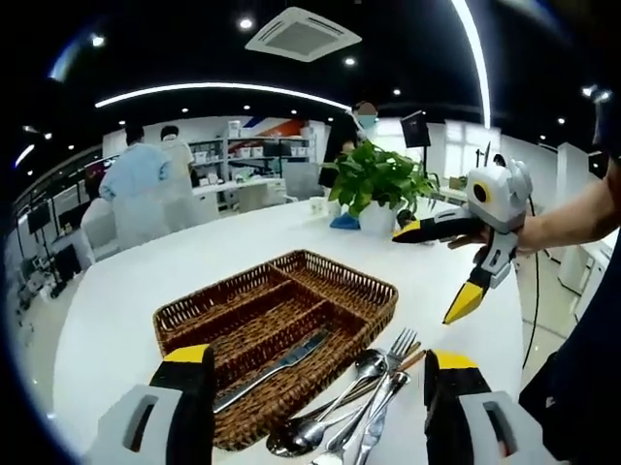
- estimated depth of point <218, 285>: 26.2 centimeters
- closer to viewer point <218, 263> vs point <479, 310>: point <479, 310>
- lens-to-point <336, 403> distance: 16.5 centimeters
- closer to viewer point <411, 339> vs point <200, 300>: point <411, 339>
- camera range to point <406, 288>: 27.8 centimeters
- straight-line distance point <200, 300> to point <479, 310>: 40.1 centimeters
